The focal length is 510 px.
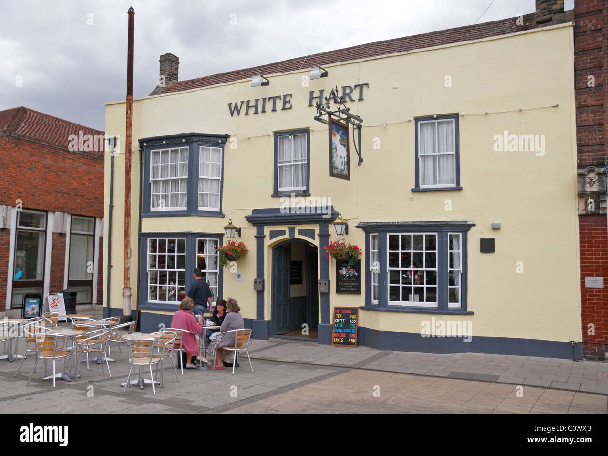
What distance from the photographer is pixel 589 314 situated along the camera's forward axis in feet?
34.0

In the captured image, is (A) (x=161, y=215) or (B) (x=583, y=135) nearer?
(B) (x=583, y=135)

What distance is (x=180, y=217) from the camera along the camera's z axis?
1444 centimetres

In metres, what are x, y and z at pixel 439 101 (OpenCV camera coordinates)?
(3.20, -2.97, 11.96)

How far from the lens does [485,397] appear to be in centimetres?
766

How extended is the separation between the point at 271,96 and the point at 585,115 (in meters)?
7.68

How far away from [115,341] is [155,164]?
687cm

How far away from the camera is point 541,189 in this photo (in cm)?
1089

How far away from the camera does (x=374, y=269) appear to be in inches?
485

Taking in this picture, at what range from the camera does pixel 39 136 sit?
20.1 meters

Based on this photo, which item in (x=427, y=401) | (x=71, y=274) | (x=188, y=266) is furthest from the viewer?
(x=71, y=274)

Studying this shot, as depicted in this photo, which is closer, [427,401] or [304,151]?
[427,401]

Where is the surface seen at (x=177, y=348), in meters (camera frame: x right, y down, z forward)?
(-2.41, 2.29, 9.68)

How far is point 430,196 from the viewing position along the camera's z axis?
11.9 meters

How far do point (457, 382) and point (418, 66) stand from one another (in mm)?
7411

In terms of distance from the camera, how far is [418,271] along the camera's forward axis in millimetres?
11858

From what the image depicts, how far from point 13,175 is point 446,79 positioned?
14783mm

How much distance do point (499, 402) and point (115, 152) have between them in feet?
44.3

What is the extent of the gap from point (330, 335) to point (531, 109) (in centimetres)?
699

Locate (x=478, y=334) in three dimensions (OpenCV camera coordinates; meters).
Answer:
(3.87, 2.35, 11.28)

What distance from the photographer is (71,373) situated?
9.36 meters

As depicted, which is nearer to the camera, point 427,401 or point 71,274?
point 427,401

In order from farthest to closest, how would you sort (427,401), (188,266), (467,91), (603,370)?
1. (188,266)
2. (467,91)
3. (603,370)
4. (427,401)
